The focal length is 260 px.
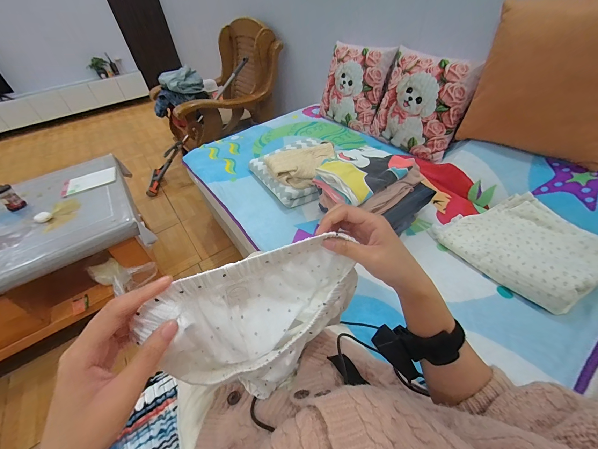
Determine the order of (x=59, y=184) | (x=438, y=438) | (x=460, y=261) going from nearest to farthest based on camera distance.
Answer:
1. (x=438, y=438)
2. (x=460, y=261)
3. (x=59, y=184)

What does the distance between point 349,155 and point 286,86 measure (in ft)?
4.446

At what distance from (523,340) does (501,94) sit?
0.791 metres

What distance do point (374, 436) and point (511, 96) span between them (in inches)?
41.46

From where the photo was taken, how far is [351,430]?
25.7cm

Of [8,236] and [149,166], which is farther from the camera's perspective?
[149,166]

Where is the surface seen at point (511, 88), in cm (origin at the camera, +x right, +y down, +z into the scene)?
(67.7, -43.3, 82.5)

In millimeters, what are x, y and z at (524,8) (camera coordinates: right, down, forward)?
(564, -539, 647)

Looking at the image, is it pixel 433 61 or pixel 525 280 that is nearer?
pixel 525 280

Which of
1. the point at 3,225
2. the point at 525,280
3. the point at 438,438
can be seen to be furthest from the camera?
the point at 3,225

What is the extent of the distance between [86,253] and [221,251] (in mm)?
602

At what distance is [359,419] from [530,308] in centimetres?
54.9

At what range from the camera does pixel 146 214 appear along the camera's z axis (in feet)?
5.540

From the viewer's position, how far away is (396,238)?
0.288m

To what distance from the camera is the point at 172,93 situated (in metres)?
1.745

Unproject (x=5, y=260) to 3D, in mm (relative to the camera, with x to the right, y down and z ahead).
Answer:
(-958, 117, 843)

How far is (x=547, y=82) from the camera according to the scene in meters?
0.702

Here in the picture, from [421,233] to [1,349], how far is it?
4.952ft

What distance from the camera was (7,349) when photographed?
949 mm

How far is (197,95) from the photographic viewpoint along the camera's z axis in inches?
72.17

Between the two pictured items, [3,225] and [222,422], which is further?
[3,225]

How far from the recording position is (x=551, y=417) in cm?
23.3

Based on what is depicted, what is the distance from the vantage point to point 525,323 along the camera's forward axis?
55.6 centimetres
